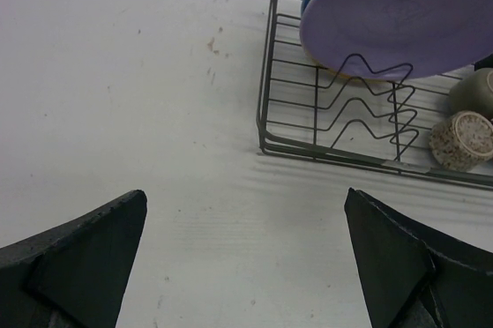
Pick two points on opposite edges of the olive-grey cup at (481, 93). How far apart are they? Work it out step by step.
Physical size ≈ 6.5 cm
Edge pixels: (472, 71), (492, 118)
Size in pixels = √((492 − 472)² + (118 − 71)²) = 51 px
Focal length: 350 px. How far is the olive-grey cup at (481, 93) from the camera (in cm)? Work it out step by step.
Depth = focal length × physical size ÷ size in pixels = 350 × 6.5 ÷ 51 = 44.6 cm
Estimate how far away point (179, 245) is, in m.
0.366
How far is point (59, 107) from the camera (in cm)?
39.3
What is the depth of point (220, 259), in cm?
36.8
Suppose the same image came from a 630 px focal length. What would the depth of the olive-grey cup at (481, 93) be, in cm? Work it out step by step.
Depth = focal length × physical size ÷ size in pixels = 630 × 6.5 ÷ 51 = 80.3 cm
